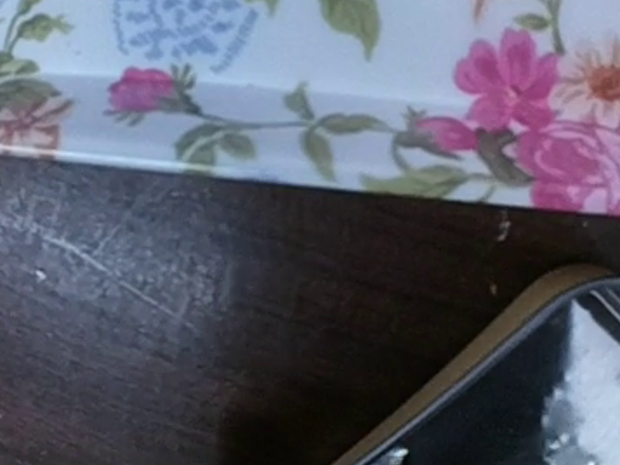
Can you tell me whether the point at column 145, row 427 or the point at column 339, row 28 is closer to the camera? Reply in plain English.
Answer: In the comparison between the point at column 145, row 427 and the point at column 339, row 28, the closer to the camera is the point at column 339, row 28.
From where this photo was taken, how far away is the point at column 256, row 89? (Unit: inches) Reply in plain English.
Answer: The point at column 256, row 89 appears at a camera distance of 3.2 inches.
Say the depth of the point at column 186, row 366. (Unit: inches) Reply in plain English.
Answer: From the viewpoint of this photo, the point at column 186, row 366 is 3.9 inches away.
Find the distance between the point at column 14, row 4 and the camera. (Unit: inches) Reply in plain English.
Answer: Along the camera's viewing axis, the point at column 14, row 4 is 3.2 inches out.
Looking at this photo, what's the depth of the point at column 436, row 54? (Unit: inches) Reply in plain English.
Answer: Looking through the camera, the point at column 436, row 54 is about 3.1 inches away.
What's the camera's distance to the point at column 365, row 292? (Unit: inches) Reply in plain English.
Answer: The distance between the lens and the point at column 365, row 292 is 3.6 inches.
